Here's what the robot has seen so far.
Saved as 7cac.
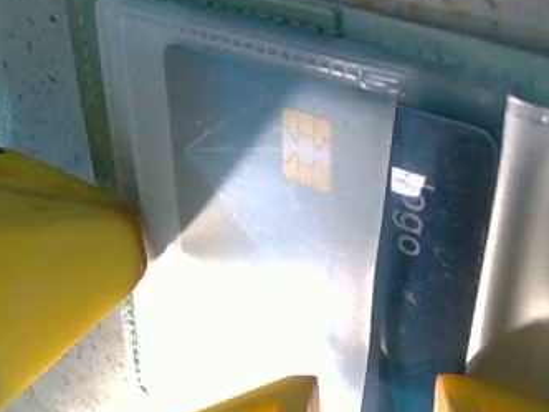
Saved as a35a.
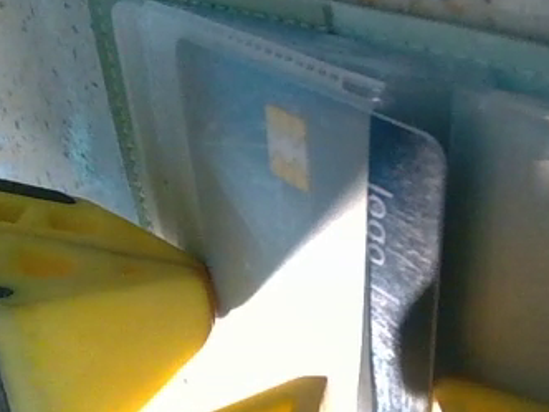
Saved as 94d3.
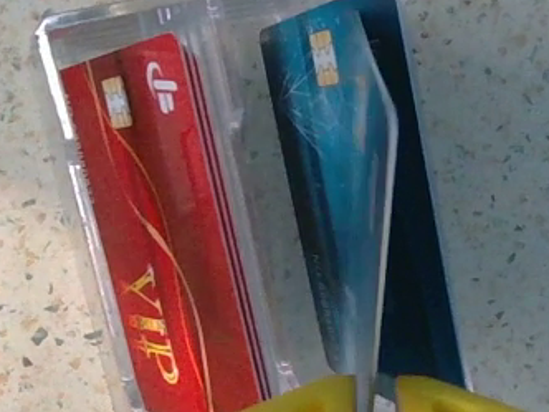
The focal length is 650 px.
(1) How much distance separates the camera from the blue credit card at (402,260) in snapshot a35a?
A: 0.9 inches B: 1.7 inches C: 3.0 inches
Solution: C
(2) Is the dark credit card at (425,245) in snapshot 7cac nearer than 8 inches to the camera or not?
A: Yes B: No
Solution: A
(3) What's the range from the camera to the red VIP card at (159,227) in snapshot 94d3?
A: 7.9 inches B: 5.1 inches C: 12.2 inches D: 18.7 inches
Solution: B
